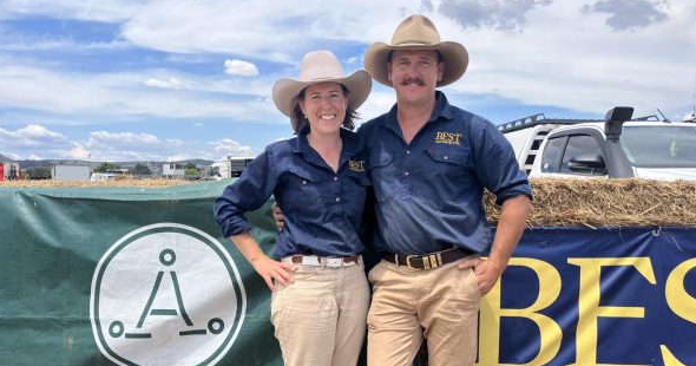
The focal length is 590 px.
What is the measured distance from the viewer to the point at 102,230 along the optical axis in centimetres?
378

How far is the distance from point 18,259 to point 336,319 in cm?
225

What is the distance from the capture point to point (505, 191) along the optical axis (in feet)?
9.44

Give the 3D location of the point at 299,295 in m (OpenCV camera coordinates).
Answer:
(-0.23, 0.54, 2.85)

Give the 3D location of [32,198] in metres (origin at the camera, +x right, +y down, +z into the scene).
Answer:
(-2.03, 0.10, 3.82)

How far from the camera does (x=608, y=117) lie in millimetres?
5817

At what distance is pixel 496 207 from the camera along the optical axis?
12.1ft

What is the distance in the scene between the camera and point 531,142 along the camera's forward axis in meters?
9.01

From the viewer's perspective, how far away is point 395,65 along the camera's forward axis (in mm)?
3057

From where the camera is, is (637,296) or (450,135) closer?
(450,135)

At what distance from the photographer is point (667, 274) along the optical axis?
12.1 ft

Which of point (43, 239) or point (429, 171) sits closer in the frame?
point (429, 171)

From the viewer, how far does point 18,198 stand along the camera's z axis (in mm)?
3829

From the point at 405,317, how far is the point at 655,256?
1.77 metres

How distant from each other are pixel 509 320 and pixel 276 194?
5.67 feet

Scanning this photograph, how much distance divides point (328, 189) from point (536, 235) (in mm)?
1523

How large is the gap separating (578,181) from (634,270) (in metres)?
0.65

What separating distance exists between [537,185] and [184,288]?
234 cm

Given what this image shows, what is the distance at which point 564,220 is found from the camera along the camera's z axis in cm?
374

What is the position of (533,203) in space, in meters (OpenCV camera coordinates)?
(1.18, 0.13, 3.76)

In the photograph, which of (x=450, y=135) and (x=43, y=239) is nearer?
(x=450, y=135)
